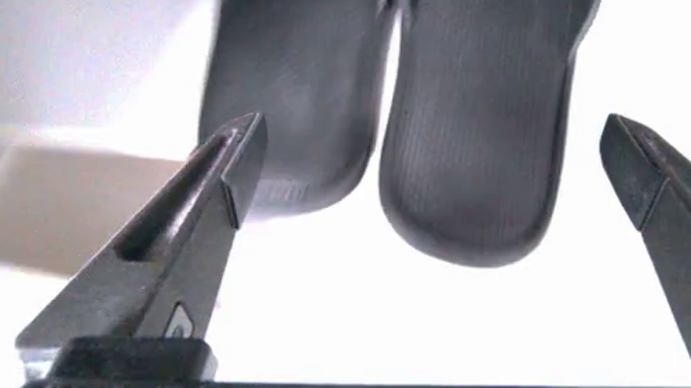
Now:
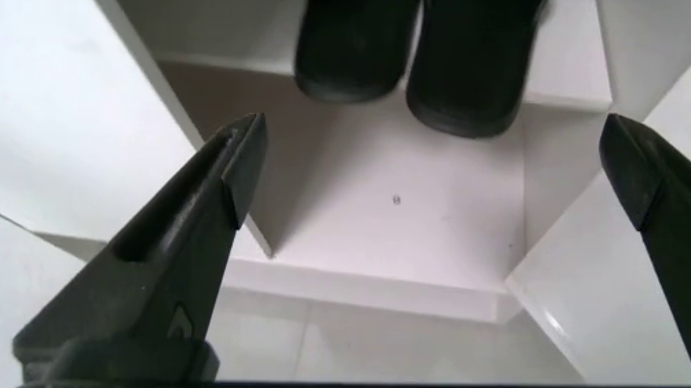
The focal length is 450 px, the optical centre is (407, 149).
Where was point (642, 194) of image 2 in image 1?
on the gripper
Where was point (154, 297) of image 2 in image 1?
on the gripper
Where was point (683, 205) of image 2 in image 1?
on the gripper
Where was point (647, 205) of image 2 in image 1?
on the gripper
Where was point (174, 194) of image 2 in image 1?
on the gripper
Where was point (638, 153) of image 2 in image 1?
on the gripper
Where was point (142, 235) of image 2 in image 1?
on the gripper
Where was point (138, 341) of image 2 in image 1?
on the gripper
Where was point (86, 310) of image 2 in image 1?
on the gripper
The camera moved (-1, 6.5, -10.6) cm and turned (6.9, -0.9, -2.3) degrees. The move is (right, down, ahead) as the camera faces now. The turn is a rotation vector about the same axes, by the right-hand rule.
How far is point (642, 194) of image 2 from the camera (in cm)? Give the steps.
Same point in image 1: it moves with the camera, so can't triangulate
Depth ≈ 10.3 cm
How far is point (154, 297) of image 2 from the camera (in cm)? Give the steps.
Same point in image 1: it moves with the camera, so can't triangulate
Depth ≈ 6.7 cm
